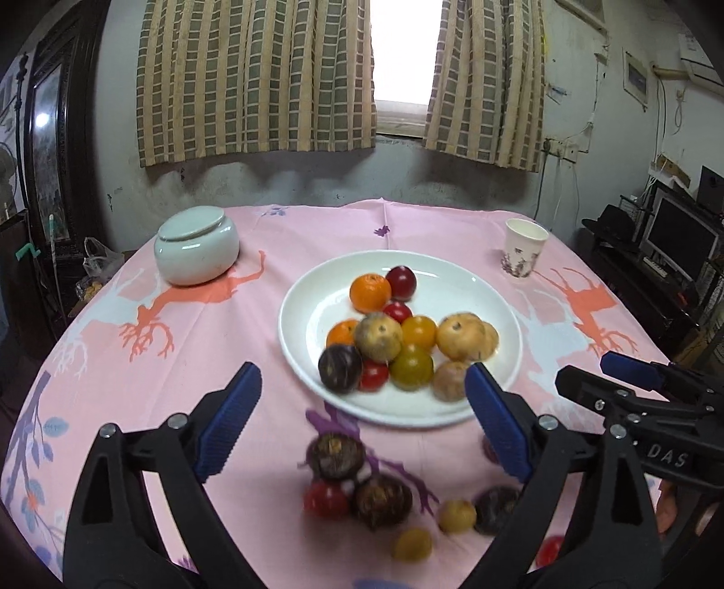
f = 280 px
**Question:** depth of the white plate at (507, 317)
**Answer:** 28.5cm.

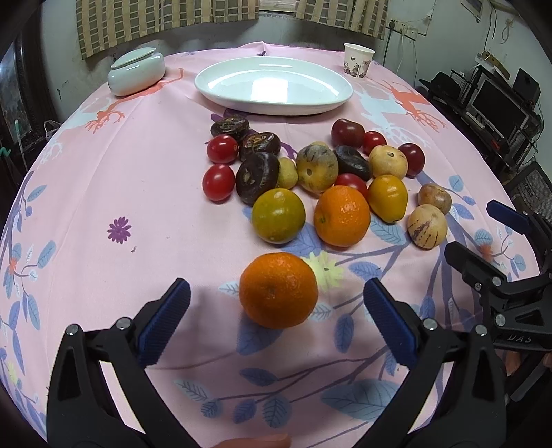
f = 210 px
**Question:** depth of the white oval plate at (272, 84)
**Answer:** 31.7cm.

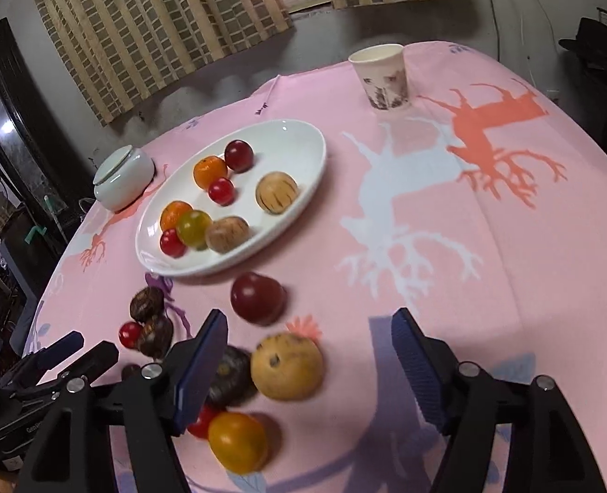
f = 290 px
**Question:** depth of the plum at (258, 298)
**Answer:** 19.8cm.

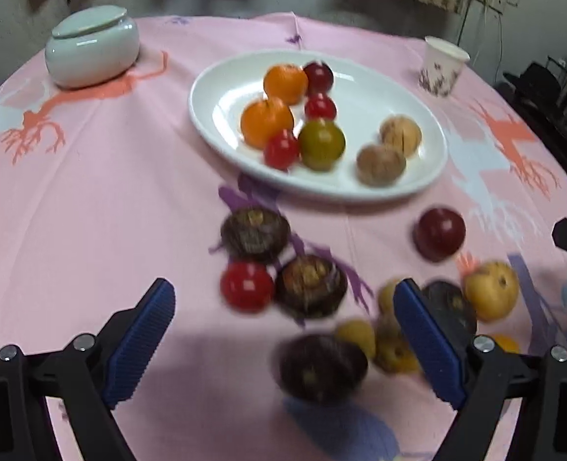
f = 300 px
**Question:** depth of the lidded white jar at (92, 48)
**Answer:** 25.4cm.

